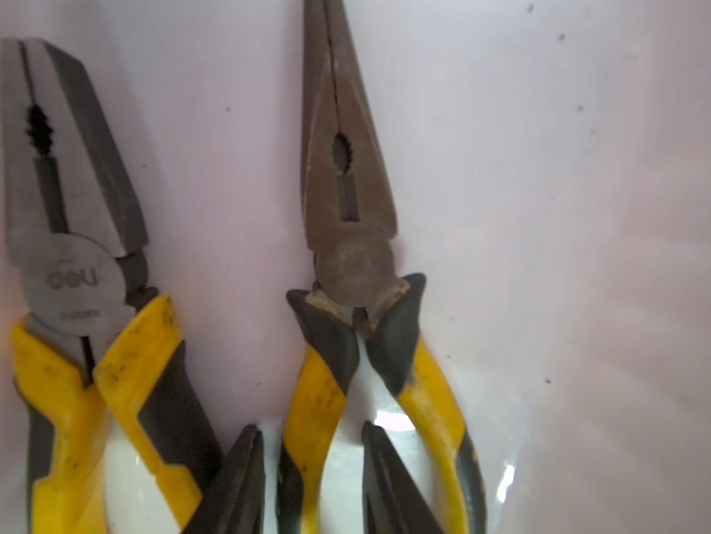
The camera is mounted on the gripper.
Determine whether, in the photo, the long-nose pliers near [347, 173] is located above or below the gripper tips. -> In the photo, the long-nose pliers near [347, 173] is above the gripper tips.
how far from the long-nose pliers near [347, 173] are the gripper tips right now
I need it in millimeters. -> Around 70 millimeters, I'd say.
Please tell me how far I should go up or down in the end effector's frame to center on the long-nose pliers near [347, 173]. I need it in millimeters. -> Shift 69 millimeters up.
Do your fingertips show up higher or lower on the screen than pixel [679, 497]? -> The fingertips are higher in the image.
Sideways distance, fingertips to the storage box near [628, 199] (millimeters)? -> I'd say 79 millimeters right.
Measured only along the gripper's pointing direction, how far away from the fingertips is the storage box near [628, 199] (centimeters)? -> Something like 1.9 centimeters.
